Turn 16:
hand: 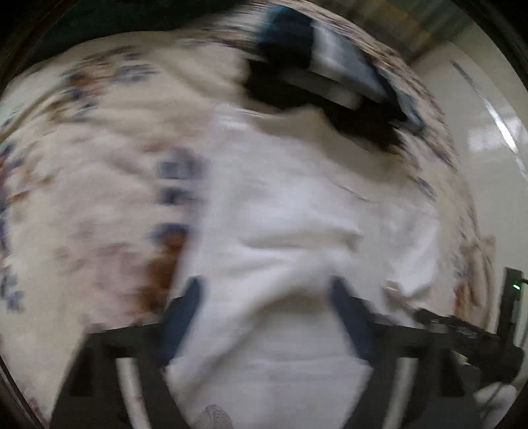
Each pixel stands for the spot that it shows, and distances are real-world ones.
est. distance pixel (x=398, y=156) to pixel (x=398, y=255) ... 0.193 m.
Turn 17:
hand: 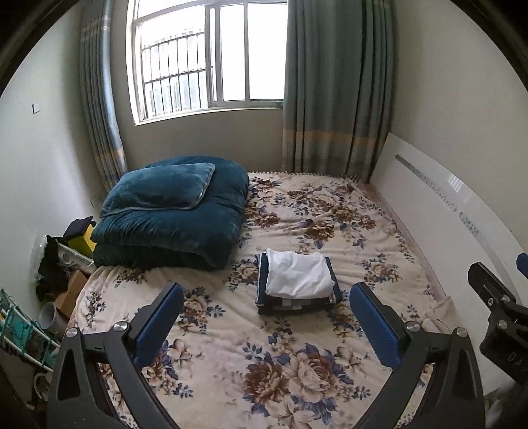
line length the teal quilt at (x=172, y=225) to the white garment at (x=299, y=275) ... 0.560 m.
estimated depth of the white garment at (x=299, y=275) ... 0.733 m.
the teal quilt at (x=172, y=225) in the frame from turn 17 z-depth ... 0.787 m.
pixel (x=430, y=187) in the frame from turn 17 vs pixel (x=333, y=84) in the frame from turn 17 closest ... Pixel (x=430, y=187) in the frame from turn 17.
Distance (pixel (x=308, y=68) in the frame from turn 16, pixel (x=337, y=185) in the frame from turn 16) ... 0.149 m.
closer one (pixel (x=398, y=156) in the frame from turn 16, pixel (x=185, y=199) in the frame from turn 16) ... Pixel (x=185, y=199) in the frame from turn 16.
